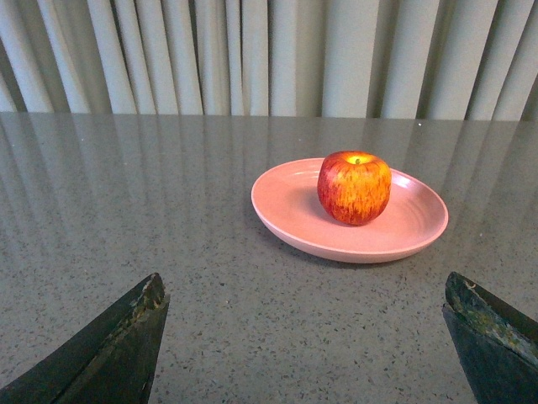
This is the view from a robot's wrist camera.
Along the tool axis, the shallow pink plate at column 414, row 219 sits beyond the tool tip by 21.1 centimetres.
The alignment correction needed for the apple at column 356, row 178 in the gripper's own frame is 7.0 centimetres to the right and 6.0 centimetres down.
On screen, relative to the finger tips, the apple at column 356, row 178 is higher.
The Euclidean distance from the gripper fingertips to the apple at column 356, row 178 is 21.8 centimetres.
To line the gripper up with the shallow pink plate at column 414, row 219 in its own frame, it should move 13.9 centimetres to the right and 11.2 centimetres down.
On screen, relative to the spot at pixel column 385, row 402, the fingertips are higher.
